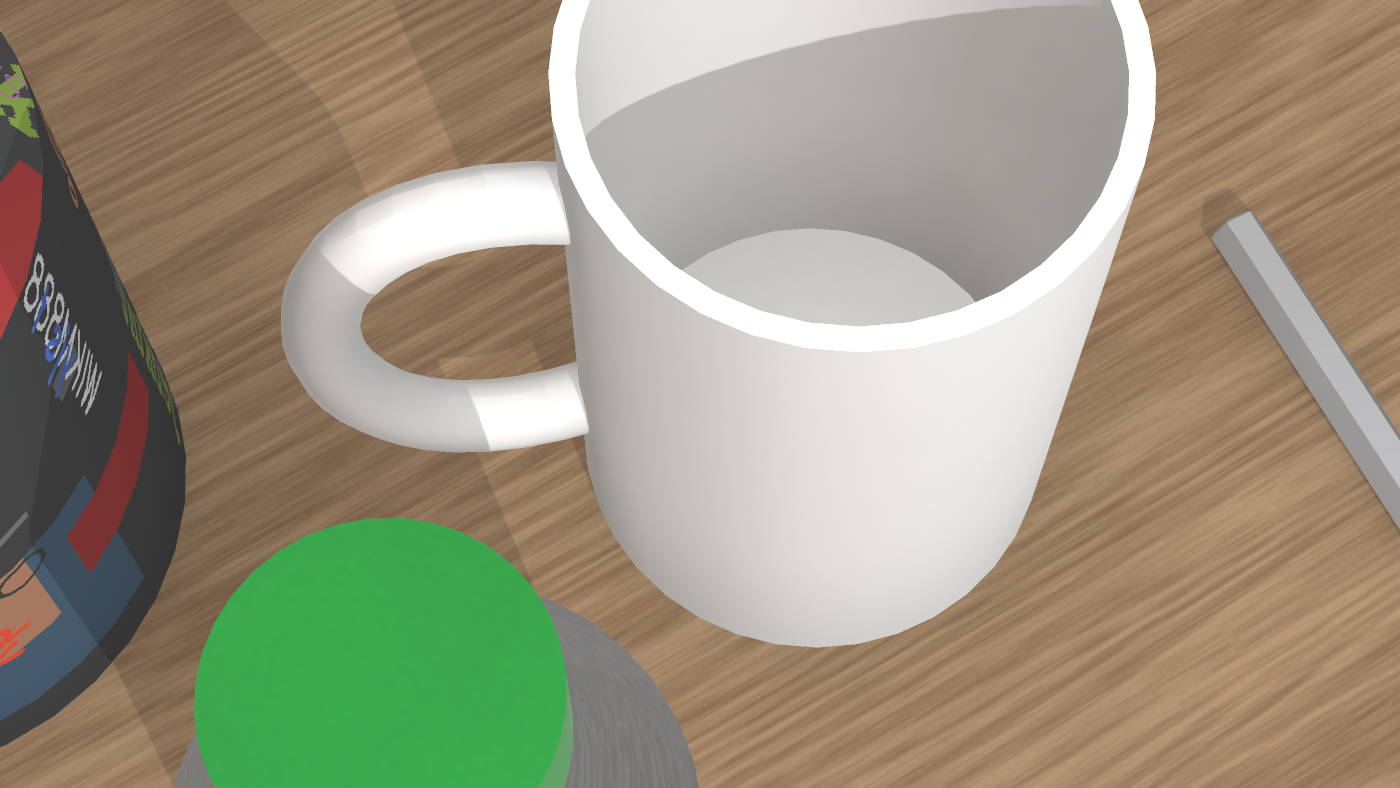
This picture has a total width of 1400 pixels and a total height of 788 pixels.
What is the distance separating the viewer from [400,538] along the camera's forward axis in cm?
22.4

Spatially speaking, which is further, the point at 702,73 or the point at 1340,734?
the point at 1340,734

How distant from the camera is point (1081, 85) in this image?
0.328 m

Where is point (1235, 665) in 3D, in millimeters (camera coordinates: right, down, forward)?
(77, 39, 391)

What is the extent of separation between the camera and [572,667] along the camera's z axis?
250 mm

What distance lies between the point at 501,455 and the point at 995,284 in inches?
3.02

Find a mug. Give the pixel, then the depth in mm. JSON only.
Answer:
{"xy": [797, 220], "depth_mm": 409}

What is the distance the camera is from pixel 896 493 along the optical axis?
33.4 centimetres

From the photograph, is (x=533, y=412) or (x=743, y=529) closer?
(x=743, y=529)

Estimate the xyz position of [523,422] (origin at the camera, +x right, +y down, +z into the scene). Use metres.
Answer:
(-0.024, 0.004, 0.373)

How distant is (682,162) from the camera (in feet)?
1.236

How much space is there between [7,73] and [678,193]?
0.348ft

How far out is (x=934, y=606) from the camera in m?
0.388

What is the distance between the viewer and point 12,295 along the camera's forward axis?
0.302 metres

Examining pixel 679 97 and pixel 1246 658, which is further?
pixel 1246 658

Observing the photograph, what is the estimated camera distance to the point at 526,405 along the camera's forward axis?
1.224 ft

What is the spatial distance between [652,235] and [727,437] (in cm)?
7.3

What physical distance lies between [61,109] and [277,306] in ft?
0.160
